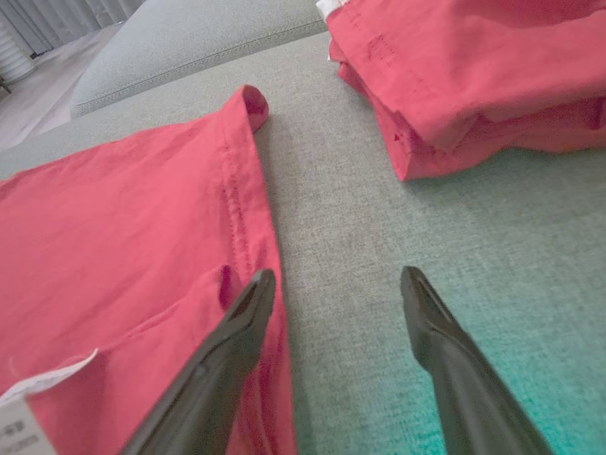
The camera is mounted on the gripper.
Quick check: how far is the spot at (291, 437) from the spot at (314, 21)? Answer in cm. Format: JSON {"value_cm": 53.1}
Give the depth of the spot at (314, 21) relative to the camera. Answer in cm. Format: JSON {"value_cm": 47.4}
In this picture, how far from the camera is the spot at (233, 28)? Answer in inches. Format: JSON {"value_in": 19.6}
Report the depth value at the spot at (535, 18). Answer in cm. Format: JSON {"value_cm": 13.7}
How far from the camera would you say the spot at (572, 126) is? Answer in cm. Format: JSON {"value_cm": 10.5}
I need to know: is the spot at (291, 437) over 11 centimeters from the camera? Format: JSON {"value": false}
